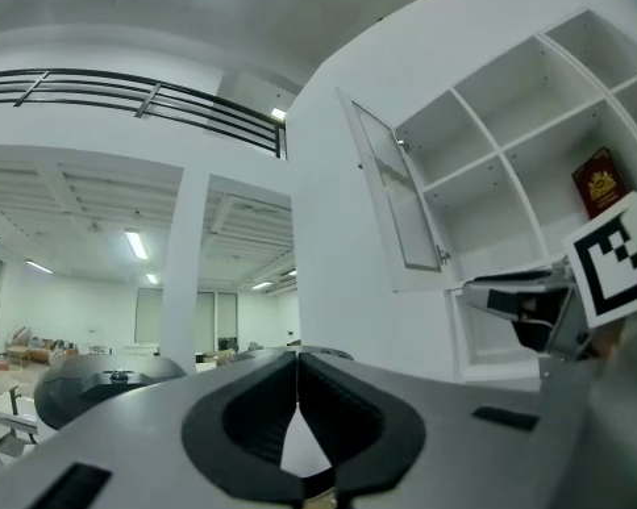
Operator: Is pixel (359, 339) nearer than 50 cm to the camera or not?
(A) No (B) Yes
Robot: (A)
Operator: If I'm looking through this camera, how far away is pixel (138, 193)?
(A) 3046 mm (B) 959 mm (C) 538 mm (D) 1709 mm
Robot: (D)
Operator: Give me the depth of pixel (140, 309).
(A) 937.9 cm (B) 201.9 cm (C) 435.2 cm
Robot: (C)
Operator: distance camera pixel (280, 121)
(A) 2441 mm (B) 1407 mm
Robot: (A)
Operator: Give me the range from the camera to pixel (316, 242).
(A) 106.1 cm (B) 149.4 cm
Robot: (B)
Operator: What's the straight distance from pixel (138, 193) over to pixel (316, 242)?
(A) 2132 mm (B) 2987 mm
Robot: (A)
